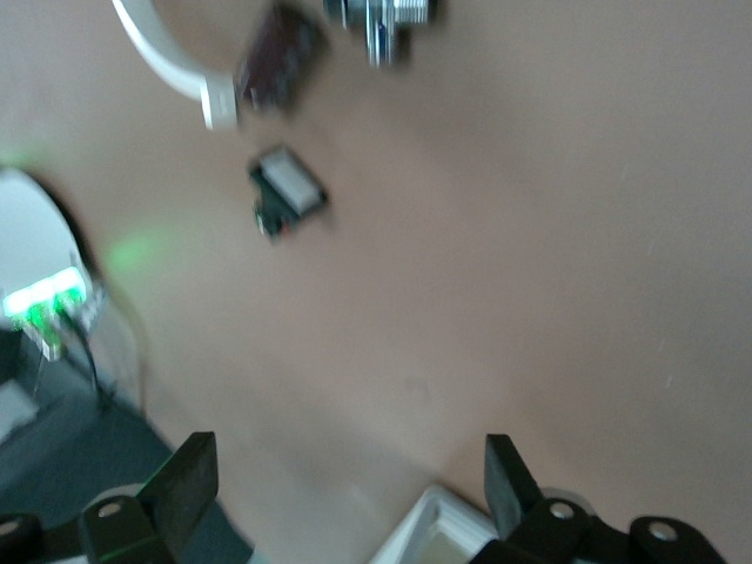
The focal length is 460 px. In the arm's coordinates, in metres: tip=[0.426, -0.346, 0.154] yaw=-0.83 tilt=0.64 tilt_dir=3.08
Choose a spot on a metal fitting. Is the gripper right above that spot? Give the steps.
Metal fitting: pixel (380, 29)
Going straight down, the gripper lands at: (483, 270)
Gap right in the image ≈ -0.060 m
Gap up in the image ≈ 0.135 m
Image right, in the arm's axes = (cos(yaw), sin(yaw)) = (cos(-0.83), sin(-0.83)) = (0.675, -0.738)
Image up, in the arm's axes = (-sin(yaw), cos(yaw)) = (0.738, 0.675)
Move = gap right * image right + gap up * image up = -0.060 * (0.675, -0.738) + 0.135 * (0.738, 0.675) = (0.059, 0.135) m
Target = tip + move = (0.426, -0.346) + (0.059, 0.135) = (0.485, -0.211) m
Distance to move = sqrt(0.059^2 + 0.135^2) = 0.147 m
Lined up (within 0.02 m)? 0.147 >= 0.02, so no
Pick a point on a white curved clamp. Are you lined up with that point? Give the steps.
White curved clamp: pixel (205, 85)
Going straight down, the gripper lands at: (483, 270)
Gap right in the image ≈ -0.194 m
Gap up in the image ≈ 0.104 m
Image right, in the arm's axes = (cos(yaw), sin(yaw)) = (cos(-0.83), sin(-0.83)) = (0.675, -0.738)
Image up, in the arm's axes = (-sin(yaw), cos(yaw)) = (0.738, 0.675)
Move = gap right * image right + gap up * image up = -0.194 * (0.675, -0.738) + 0.104 * (0.738, 0.675) = (-0.054, 0.213) m
Target = tip + move = (0.426, -0.346) + (-0.054, 0.213) = (0.372, -0.133) m
Distance to move = sqrt((-0.054)^2 + 0.213^2) = 0.220 m
Lined up (within 0.02 m)? 0.220 >= 0.02, so no
